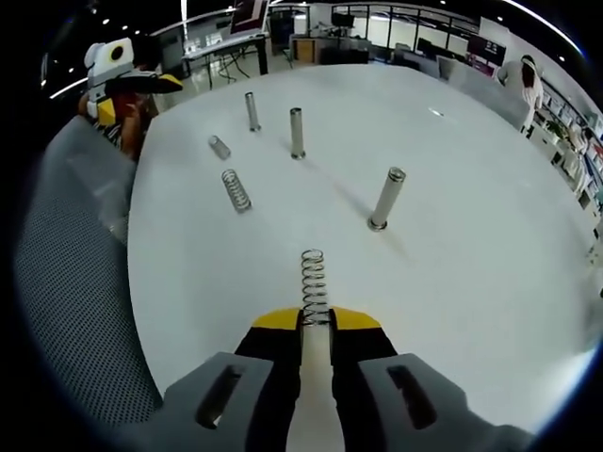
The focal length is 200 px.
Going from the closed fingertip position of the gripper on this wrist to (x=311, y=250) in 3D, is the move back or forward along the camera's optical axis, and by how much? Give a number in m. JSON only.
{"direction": "forward", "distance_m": 0.022}

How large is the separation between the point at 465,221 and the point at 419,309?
0.112 metres

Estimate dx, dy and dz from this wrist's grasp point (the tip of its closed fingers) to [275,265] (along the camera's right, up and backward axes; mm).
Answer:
(-28, 31, -16)

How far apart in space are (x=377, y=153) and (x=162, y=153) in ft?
1.097

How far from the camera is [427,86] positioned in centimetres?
51.9

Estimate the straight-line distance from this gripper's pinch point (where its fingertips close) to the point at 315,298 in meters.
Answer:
0.011

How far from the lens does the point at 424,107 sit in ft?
1.136

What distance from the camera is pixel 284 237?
0.155m

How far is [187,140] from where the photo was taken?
0.880 ft

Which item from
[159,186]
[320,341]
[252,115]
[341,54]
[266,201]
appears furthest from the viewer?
[341,54]

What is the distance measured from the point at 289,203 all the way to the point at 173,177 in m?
0.168

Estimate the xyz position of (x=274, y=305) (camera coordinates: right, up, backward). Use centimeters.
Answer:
(-2.3, -5.5, -12.4)

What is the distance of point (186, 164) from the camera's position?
22.5 centimetres

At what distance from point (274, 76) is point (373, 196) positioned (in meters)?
0.543

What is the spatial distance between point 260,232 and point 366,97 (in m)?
0.370

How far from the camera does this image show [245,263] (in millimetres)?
143

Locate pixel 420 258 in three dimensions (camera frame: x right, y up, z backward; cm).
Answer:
(8.9, -2.8, -13.9)

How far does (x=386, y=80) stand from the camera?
478 millimetres

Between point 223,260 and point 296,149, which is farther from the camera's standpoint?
point 296,149

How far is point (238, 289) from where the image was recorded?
0.130 meters

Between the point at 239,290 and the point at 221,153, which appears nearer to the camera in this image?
the point at 239,290

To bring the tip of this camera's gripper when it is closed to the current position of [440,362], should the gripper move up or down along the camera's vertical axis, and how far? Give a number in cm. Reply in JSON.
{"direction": "down", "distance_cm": 3.5}

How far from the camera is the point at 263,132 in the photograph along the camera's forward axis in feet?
0.840

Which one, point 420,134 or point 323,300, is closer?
point 323,300

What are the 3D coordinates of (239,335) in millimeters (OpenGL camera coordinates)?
(-46, -74, -111)

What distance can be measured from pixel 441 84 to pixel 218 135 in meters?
0.999

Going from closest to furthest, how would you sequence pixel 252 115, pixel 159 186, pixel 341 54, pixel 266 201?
pixel 266 201
pixel 159 186
pixel 252 115
pixel 341 54
